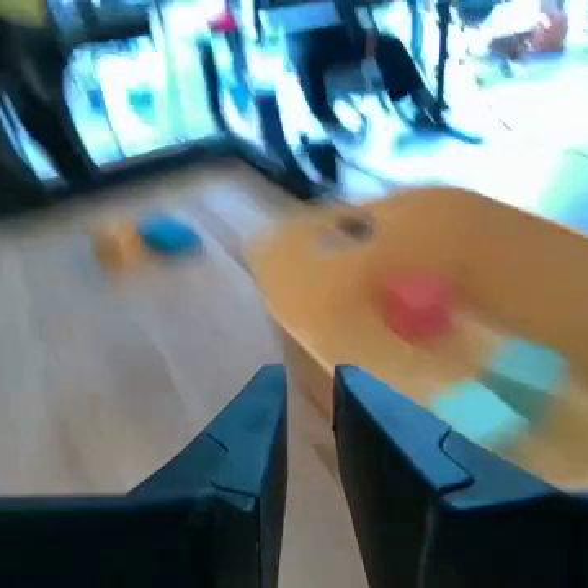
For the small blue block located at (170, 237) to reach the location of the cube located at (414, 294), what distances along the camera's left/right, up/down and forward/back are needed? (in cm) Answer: right by 16.6 / down by 4.8 / back by 12.8
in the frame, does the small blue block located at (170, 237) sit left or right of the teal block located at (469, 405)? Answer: left
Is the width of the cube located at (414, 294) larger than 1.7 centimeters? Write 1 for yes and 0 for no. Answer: 1
